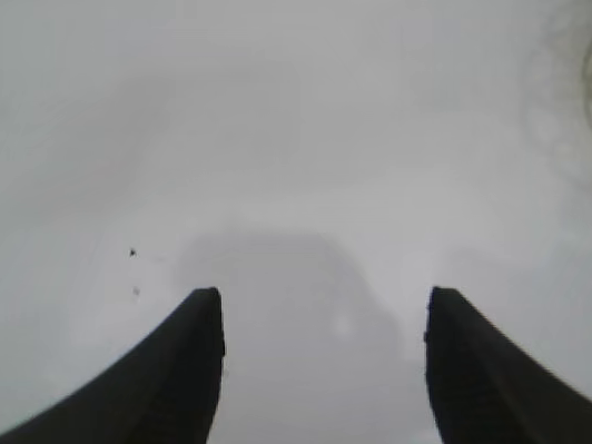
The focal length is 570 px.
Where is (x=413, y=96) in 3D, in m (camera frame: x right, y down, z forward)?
(0.060, -0.065, 0.290)

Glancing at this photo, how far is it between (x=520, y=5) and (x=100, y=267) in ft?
0.836

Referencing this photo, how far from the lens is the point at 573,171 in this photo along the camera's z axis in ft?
0.885

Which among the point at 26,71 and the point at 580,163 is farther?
the point at 26,71

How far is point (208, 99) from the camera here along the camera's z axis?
309mm

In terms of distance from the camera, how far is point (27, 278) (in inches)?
12.12

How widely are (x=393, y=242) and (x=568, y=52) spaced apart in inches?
5.12

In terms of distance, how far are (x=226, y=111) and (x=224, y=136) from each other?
14 mm

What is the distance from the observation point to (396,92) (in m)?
0.292

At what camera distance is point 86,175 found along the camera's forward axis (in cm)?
31.3

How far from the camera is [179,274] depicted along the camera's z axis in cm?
29.4

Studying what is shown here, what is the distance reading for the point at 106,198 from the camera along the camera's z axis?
0.308m

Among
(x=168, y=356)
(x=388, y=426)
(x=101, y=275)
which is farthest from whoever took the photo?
(x=101, y=275)

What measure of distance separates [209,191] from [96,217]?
6.2cm

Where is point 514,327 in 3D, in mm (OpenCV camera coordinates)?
(100, 48, 262)

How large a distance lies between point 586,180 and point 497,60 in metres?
0.074

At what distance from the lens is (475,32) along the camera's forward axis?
0.291m

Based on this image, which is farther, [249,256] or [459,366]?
[249,256]

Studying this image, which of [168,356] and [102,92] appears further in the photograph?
[102,92]

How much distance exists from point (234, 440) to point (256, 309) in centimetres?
6.0

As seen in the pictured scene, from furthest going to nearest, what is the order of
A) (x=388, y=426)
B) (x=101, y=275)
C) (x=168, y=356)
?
1. (x=101, y=275)
2. (x=388, y=426)
3. (x=168, y=356)

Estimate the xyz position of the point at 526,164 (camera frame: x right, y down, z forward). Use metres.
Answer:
(0.112, -0.028, 0.274)

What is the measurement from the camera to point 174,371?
91 millimetres
